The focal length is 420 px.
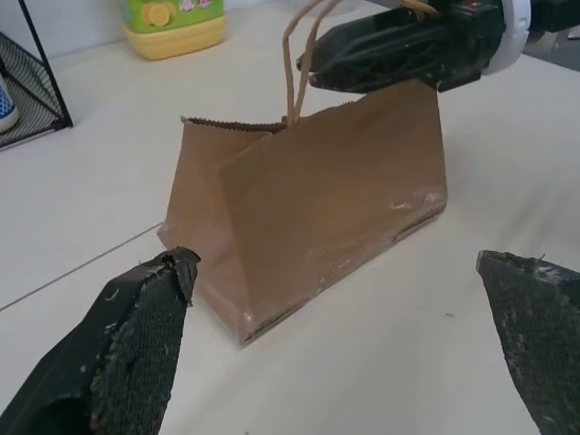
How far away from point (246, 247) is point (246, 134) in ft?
0.207

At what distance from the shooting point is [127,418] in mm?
66

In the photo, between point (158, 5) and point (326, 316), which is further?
point (158, 5)

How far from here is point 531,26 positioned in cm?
21.4

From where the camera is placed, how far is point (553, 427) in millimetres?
71

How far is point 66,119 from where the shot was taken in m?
0.456

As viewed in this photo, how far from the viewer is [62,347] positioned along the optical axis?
0.209 ft

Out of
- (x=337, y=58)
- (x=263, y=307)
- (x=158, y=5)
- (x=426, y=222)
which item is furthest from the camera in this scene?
(x=158, y=5)

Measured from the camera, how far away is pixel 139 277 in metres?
0.080

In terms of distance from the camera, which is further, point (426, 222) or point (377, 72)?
point (426, 222)

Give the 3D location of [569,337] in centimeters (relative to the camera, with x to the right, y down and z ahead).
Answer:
(4.7, 2.0, 6.7)

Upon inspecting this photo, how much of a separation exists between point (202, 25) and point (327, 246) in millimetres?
440

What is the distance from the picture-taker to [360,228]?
0.984 feet

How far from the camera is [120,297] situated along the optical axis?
7.3 cm

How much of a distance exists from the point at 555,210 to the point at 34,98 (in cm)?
57.0

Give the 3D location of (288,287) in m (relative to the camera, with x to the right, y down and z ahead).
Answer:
(-0.001, 0.046, 0.276)

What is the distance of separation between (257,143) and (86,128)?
335 millimetres

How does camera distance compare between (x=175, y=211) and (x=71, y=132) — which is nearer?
(x=175, y=211)

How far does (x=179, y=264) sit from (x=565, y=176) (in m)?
0.429

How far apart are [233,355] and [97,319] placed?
215 millimetres

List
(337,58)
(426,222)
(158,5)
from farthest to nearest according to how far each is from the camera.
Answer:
(158,5) > (426,222) > (337,58)

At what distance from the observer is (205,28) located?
0.593 metres

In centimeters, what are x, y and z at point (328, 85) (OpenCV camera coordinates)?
(1.9, -6.5, 20.6)
